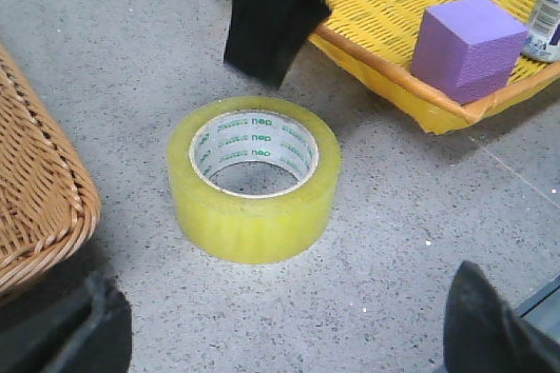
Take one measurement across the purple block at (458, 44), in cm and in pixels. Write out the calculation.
Real size ≈ 8.4 cm
Endpoints: (420, 26), (512, 69)
Size in the image = √((512 − 420)² + (69 − 26)²) = 102 px
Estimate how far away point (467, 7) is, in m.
0.419
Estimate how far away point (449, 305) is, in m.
0.103
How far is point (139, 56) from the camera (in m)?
0.464
